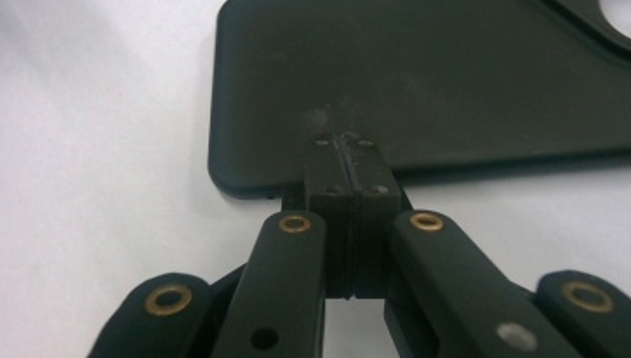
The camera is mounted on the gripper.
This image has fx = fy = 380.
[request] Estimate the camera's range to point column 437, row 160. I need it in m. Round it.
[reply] 0.10 m
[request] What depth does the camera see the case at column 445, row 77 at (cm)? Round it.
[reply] 11 cm
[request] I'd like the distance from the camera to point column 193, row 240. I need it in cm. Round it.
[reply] 12 cm
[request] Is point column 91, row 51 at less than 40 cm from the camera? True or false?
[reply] true
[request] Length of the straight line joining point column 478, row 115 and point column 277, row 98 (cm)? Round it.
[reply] 6 cm
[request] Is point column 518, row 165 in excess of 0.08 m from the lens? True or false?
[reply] true
